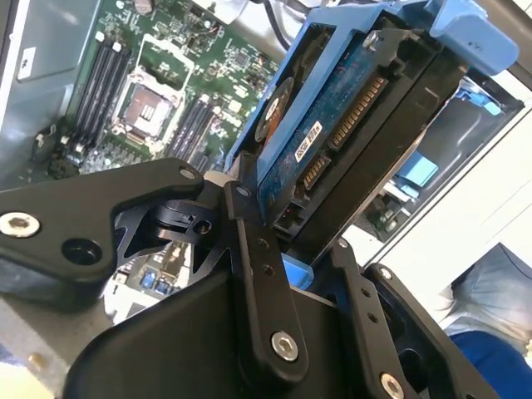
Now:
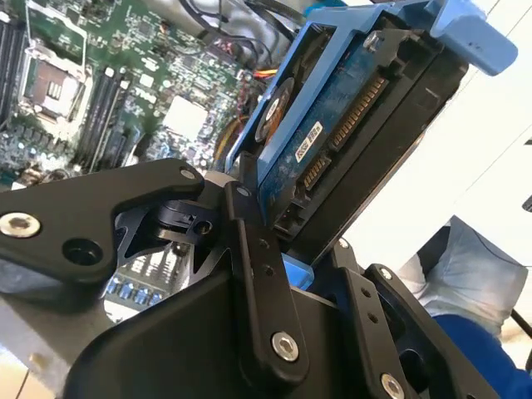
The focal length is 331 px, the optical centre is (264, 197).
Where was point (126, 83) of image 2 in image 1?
[219, 109]
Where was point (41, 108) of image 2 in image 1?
[132, 128]
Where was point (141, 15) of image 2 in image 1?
[240, 47]
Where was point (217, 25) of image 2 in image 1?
hidden
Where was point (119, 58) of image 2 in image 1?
[212, 85]
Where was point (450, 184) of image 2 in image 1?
[502, 209]
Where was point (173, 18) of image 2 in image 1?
[269, 51]
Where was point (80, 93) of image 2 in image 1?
[170, 115]
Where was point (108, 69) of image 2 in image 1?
[204, 95]
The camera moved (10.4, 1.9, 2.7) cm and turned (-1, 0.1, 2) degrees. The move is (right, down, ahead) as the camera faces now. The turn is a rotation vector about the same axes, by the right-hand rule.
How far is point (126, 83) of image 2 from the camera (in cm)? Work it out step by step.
Same point in image 1: (219, 109)
Lens distortion: small
Corrected for the turn = (219, 109) rotated by (1, -0.1, -2) degrees = (215, 104)
Shift in x = 215 - 126 = 89 px
Pixels from centre = 215 - 264 = -49 px
Depth = (focal length * move right - pixels from centre * move ahead) / shift = (331 * 10.4 - (-49) * 2.7) / 89 = (3442.4 - (-132.3)) / 89 = 3574.7 / 89 = 40.2 cm
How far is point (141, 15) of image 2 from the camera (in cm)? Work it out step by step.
Same point in image 1: (240, 47)
Lens distortion: small
Corrected for the turn = (240, 47) rotated by (1, -0.1, -2) degrees = (234, 41)
Shift in x = 234 - 141 = 93 px
Pixels from centre = 234 - 264 = -30 px
Depth = (focal length * move right - pixels from centre * move ahead) / shift = (331 * 10.4 - (-30) * 2.7) / 93 = (3442.4 - (-81)) / 93 = 3523.4 / 93 = 37.9 cm
